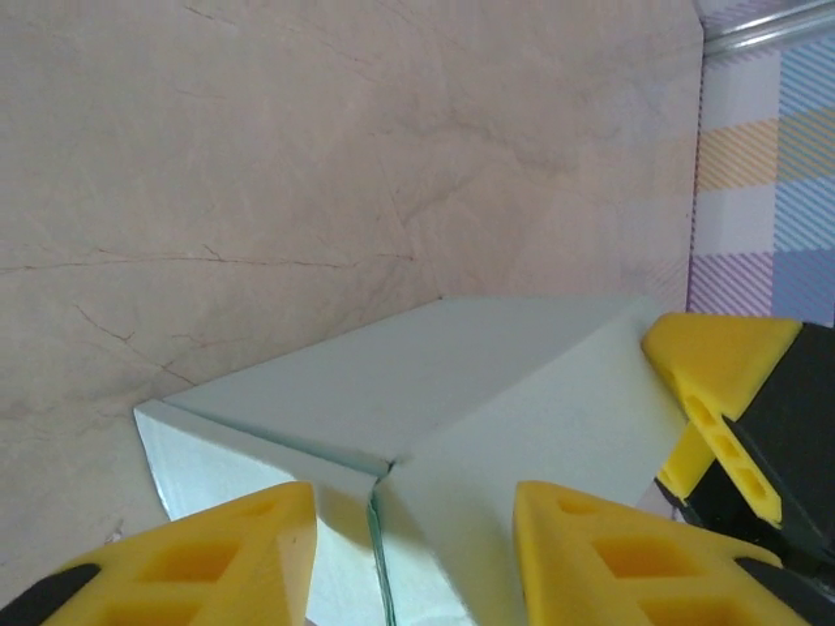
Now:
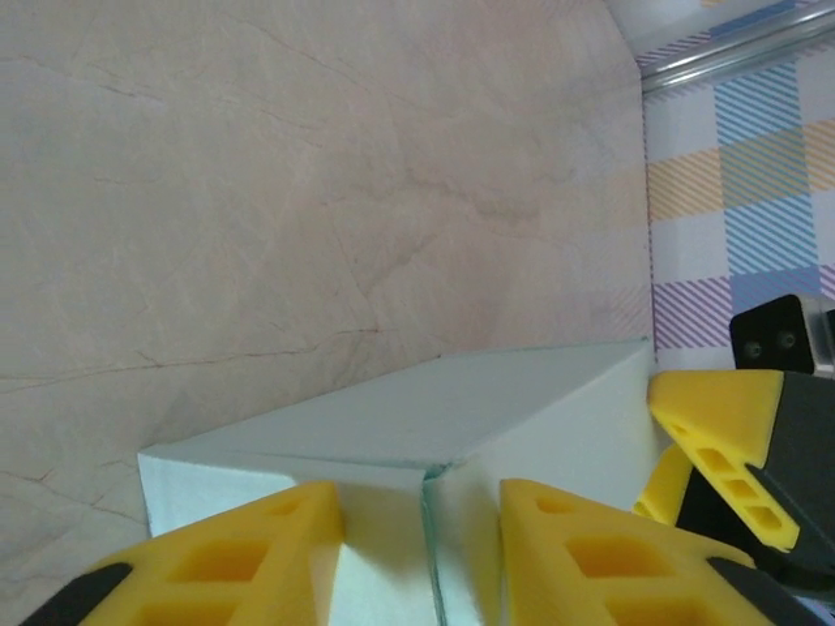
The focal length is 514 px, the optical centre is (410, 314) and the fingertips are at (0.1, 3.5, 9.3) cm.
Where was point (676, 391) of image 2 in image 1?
[673, 332]
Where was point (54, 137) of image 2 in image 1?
[145, 50]
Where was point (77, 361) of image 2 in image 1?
[156, 246]
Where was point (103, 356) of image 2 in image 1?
[177, 245]
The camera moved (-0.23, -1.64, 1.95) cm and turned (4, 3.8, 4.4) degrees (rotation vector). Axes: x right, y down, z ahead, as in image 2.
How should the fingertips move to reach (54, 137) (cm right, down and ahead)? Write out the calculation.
Match in image 1: (145, 50)
Lens distortion: small
With the camera's turn undone = (145, 50) rotated by (-4, -3.8, -4.4) degrees = (91, 107)
Disparity in x = 91 − 54 = 37 px
Pixels from centre = 91 − 410 = -319 px
Depth = (focal length × move right − pixels from centre × move ahead) / disparity = (514 × (-0.23) − (-319) × 1.95) / 37 = (-118.22 − (-622.05)) / 37 = 503.83 / 37 = 13.6 cm
Right of the camera ≈ -9.6 cm
Down from the camera ≈ -4.8 cm
From the fingertips = (right, down, depth) − fingertips = (-9.6, -4.8, 13.6) − (0.1, 3.5, 9.3) = (-9.7, -8.3, 4.3) cm
Between the fingers? no
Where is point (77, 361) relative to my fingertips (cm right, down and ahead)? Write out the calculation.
Match in image 1: (156, 246)
Lens distortion: small
With the camera's turn undone = (156, 246) rotated by (-4, -3.8, -4.4) degrees = (110, 302)
Disparity in y = 302 − 361 = -59 px
Pixels from centre = 302 − 314 = -12 px
Depth = (focal length × move down − pixels from centre × move ahead) / disparity = (514 × (-1.64) − (-12) × 1.95) / (-59) = (-842.96 − (-23.4)) / (-59) = -819.56 / (-59) = 13.9 cm
Right of the camera = (x − centre x) × depth / focal length = (77 − 410) × 13.9 / 514 = -9.0 cm
Down from the camera = (y − centre y) × depth / focal length = (361 − 314) × 13.9 / 514 = 1.3 cm
From the fingertips = (right, down, depth) − fingertips = (-9.0, 1.3, 13.9) − (0.1, 3.5, 9.3) = (-9.1, -2.2, 4.6) cm
Between the fingers? no
